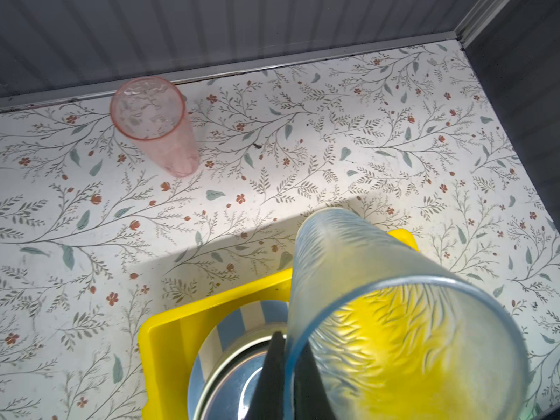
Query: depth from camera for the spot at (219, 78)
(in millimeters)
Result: 468 millimeters.
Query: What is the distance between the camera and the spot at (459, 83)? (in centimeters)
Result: 53.0 centimeters.
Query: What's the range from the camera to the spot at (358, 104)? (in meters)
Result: 0.488 meters.
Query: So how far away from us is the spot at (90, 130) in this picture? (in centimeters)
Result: 41.7 centimeters.
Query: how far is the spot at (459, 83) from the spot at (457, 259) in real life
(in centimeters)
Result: 38.3 centimeters.
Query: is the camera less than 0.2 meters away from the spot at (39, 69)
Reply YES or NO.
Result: NO.
